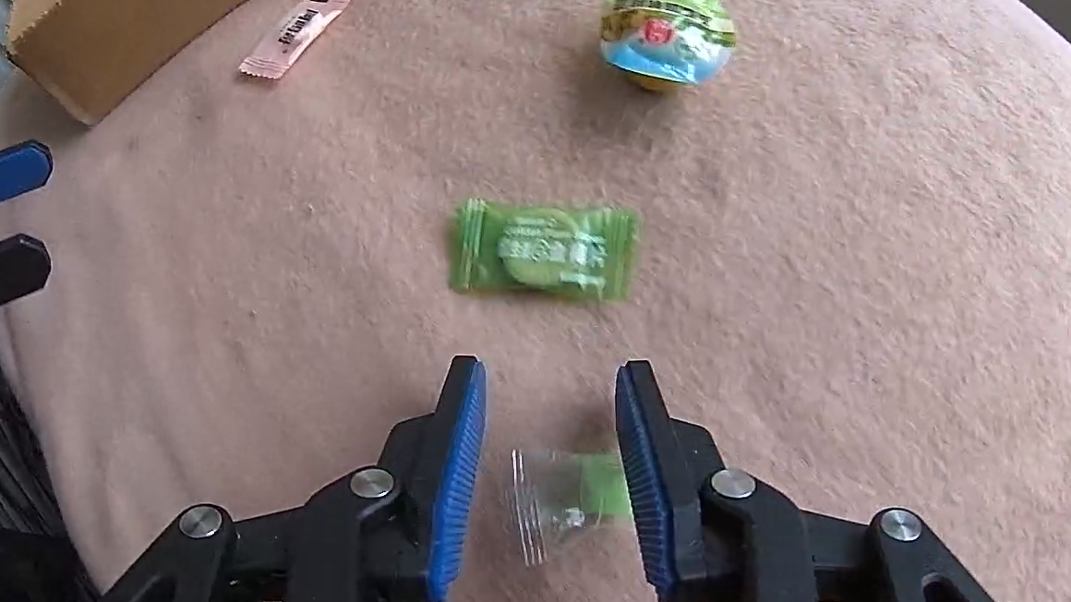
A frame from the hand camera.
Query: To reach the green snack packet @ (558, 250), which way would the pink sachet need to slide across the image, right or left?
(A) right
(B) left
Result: A
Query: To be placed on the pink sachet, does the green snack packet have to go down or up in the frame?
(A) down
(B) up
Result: B
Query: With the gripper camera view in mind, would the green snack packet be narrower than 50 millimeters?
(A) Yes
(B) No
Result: A
